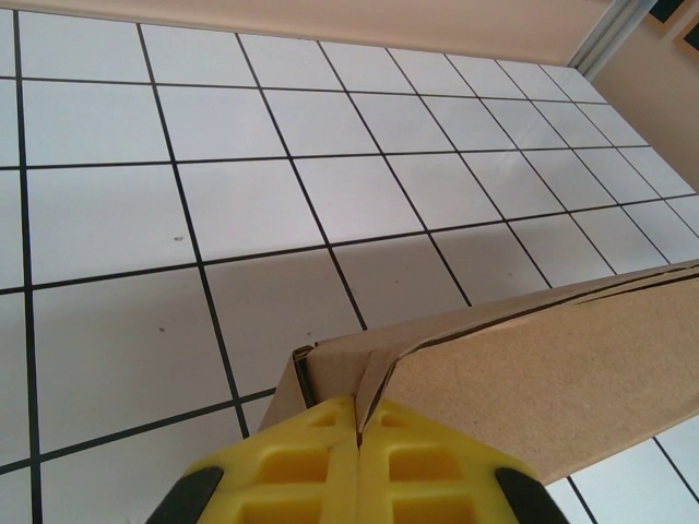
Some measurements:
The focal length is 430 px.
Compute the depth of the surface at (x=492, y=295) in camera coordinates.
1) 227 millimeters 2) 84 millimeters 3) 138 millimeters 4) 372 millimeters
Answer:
4)
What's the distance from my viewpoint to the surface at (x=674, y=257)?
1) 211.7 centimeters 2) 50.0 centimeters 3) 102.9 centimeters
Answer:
2)
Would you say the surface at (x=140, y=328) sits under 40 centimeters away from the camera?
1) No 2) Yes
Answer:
2)
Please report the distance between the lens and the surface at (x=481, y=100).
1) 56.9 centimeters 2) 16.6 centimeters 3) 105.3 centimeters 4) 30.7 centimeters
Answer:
1)
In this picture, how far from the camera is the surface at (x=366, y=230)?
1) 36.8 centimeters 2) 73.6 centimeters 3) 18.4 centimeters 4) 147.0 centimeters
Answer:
1)
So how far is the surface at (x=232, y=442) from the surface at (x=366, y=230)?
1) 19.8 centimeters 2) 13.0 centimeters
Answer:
1)
